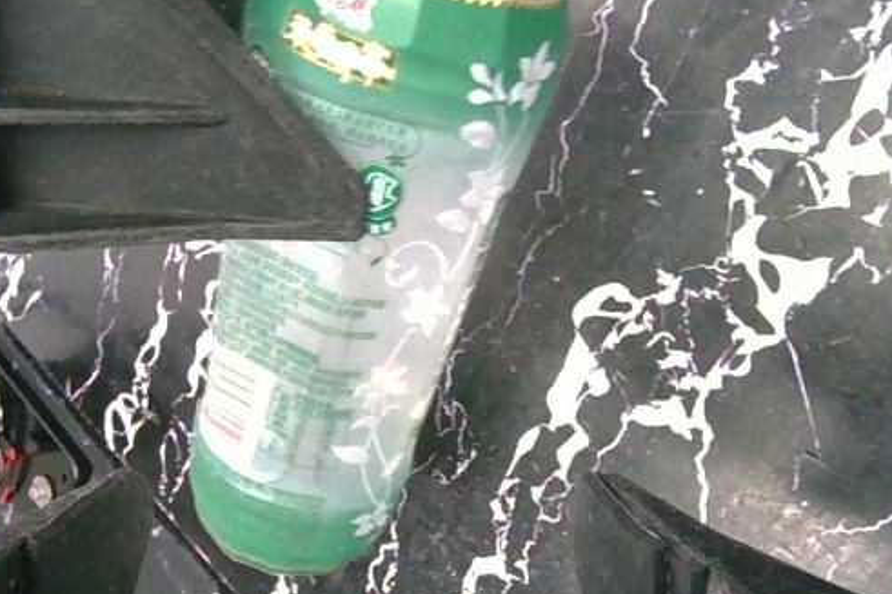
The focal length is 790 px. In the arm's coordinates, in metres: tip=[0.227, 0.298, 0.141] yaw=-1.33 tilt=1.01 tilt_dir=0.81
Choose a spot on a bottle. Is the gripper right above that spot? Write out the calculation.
Bottle: pixel (407, 40)
Where the gripper would land: (622, 424)
Offset right in the image: about 0.011 m, after correcting for the viewing angle (in raw pixels, the point is left of the landing spot)
Offset up in the image: about 0.081 m
Image right, in the arm's axes = (cos(yaw), sin(yaw)) = (cos(-1.33), sin(-1.33)) = (0.238, -0.971)
Image up, in the arm's axes = (-sin(yaw), cos(yaw)) = (0.971, 0.238)
Move = offset right * image right + offset up * image up = 0.011 * (0.238, -0.971) + 0.081 * (0.971, 0.238) = (0.081, 0.009) m
Goal = tip + move = (0.227, 0.298) + (0.081, 0.009) = (0.308, 0.307) m
Distance to move = sqrt(0.081^2 + 0.009^2) = 0.081 m
Lined up (within 0.02 m)? 0.081 >= 0.02, so no
